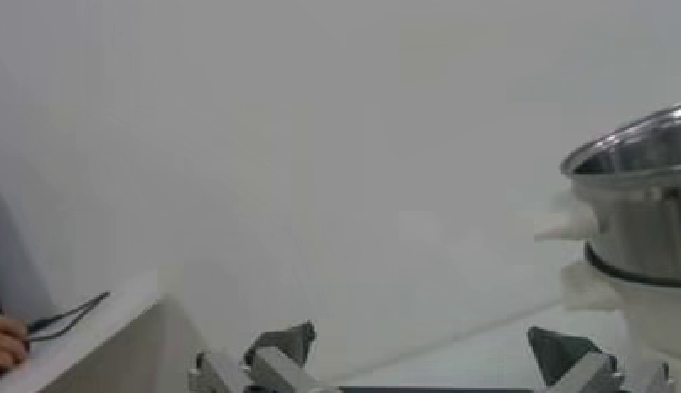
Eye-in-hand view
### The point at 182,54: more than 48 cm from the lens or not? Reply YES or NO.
YES.

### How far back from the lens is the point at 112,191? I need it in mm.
About 771 mm.

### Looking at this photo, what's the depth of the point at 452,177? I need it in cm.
About 70.2 cm.

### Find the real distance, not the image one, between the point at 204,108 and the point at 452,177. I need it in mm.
About 330 mm.

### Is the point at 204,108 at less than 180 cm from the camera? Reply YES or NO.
YES.

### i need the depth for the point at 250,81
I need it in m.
About 0.719 m.

